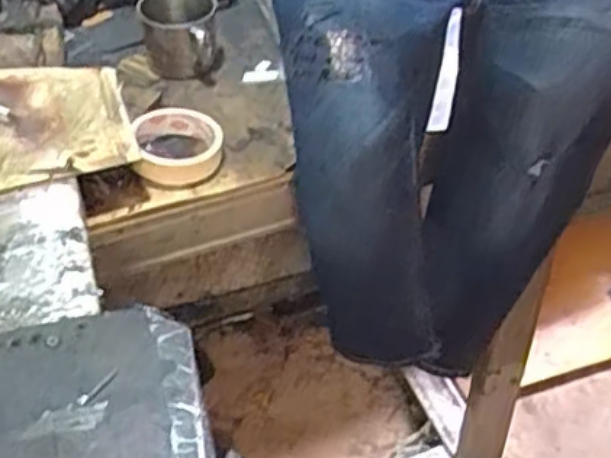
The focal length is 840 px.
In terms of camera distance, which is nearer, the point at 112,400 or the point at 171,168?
the point at 112,400

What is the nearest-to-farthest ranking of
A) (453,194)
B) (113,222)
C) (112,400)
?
(112,400) < (113,222) < (453,194)

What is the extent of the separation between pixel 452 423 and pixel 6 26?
1.04 meters

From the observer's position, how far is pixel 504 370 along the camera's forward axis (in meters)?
1.25

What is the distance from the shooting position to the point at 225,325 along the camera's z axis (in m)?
1.68

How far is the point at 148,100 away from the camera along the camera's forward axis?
0.90 metres

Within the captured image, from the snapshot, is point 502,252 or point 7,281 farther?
point 502,252

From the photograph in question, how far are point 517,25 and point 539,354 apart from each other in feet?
3.46

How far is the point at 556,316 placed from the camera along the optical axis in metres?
1.74

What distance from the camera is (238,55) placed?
3.200 ft

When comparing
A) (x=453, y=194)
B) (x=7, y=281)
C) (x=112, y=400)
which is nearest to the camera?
(x=112, y=400)

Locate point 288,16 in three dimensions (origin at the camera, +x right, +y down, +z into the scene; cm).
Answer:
(-1.6, -18.9, 74.1)

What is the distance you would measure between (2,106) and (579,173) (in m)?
0.56

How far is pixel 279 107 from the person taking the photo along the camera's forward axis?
2.898ft

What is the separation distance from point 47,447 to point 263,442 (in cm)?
102.6

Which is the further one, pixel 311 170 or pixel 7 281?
pixel 311 170

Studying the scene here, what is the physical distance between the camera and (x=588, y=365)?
5.470 feet

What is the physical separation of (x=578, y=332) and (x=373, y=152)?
1.08m

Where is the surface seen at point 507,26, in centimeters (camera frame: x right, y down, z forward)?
(17.2, -17.3, 71.7)

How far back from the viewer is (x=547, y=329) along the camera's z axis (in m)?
1.67

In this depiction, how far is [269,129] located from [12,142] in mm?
253

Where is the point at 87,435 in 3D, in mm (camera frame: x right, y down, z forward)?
(-144, 136, 550)

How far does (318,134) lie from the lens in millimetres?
787
